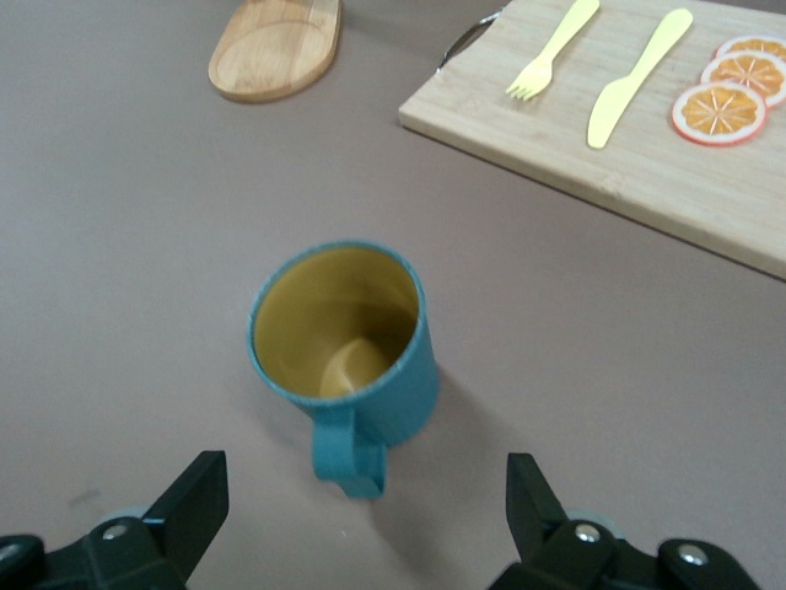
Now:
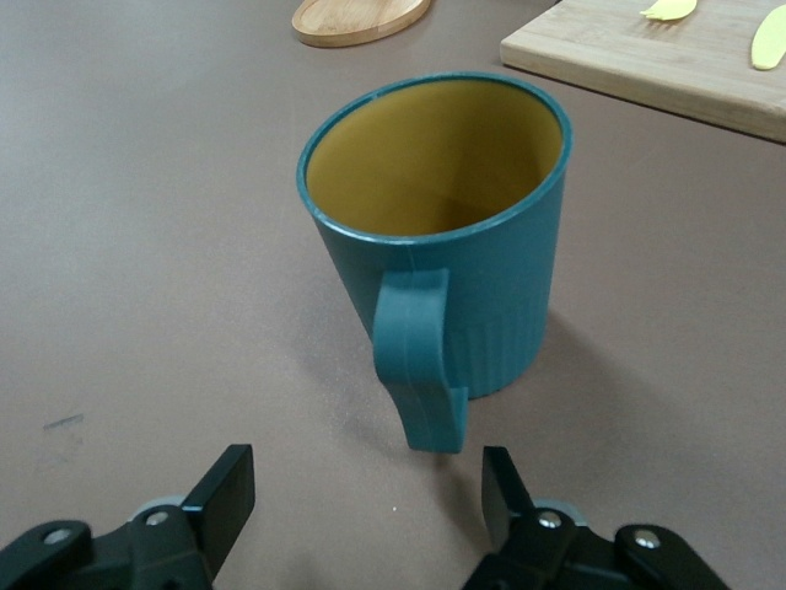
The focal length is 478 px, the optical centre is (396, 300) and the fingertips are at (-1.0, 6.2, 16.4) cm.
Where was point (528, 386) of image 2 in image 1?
[429, 431]
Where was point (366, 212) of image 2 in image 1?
[299, 333]
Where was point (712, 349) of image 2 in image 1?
[554, 397]
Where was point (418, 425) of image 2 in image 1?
[350, 490]
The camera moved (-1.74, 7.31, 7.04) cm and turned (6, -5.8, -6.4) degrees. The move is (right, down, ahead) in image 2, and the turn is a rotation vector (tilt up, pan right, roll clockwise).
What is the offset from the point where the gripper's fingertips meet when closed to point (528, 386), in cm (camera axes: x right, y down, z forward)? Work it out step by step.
Same point in image 1: (429, 431)
Lens distortion: small
With the camera's turn undone = (429, 431) rotated by (-6, 5.8, 6.4) degrees = (462, 494)
Disparity in y = 494 - 386 = 108 px
Pixels from centre = 494 - 300 = 194 px
Depth = (focal length · move down - pixels from centre · move ahead) / disparity = (478 · 7.31 - 194 · 7.04) / 108 = (3494.18 - 1365.76) / 108 = 2128.42 / 108 = 19.7 cm
Right of the camera = (x - centre x) · depth / focal length = (528 - 396) · 19.7 / 478 = 5.4 cm
Down from the camera = (y - centre y) · depth / focal length = (386 - 300) · 19.7 / 478 = 3.5 cm
From the fingertips = (right, down, depth) - fingertips = (5.4, 3.5, 19.7) - (-1.0, 6.2, 16.4) = (6.4, -2.7, 3.3) cm
Between the fingers? no
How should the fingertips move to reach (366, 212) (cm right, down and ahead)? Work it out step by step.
Same point in image 1: (299, 333)
Lens distortion: small
With the camera's turn undone = (299, 333) rotated by (-6, 5.8, 6.4) degrees = (342, 375)
Disparity in y = 375 - 212 = 163 px
Pixels from centre = 375 - 300 = 75 px
Depth = (focal length · move down - pixels from centre · move ahead) / disparity = (478 · 7.31 - 75 · 7.04) / 163 = (3494.18 - 528) / 163 = 2966.18 / 163 = 18.2 cm
Right of the camera = (x - centre x) · depth / focal length = (366 - 396) · 18.2 / 478 = -1.1 cm
Down from the camera = (y - centre y) · depth / focal length = (212 - 300) · 18.2 / 478 = -3.4 cm
From the fingertips = (right, down, depth) - fingertips = (-1.1, -3.4, 18.2) - (-1.0, 6.2, 16.4) = (-0.1, -9.6, 1.8) cm
Between the fingers? no
